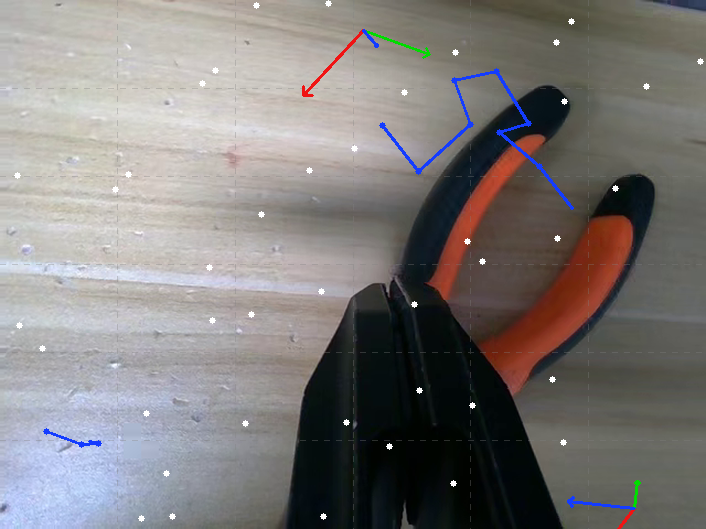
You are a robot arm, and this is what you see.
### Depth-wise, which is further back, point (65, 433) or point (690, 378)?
point (690, 378)

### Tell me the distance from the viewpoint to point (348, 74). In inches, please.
4.8 inches

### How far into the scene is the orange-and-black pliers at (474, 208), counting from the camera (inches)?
4.7 inches

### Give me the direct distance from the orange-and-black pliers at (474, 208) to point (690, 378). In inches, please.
3.4 inches

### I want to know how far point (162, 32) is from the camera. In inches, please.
4.5 inches

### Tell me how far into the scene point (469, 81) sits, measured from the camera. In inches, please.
4.9 inches

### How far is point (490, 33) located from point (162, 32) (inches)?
3.7 inches

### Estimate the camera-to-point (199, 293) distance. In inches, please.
4.3 inches

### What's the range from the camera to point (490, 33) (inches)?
5.1 inches

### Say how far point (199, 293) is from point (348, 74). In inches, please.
2.8 inches

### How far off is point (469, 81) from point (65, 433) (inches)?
5.6 inches

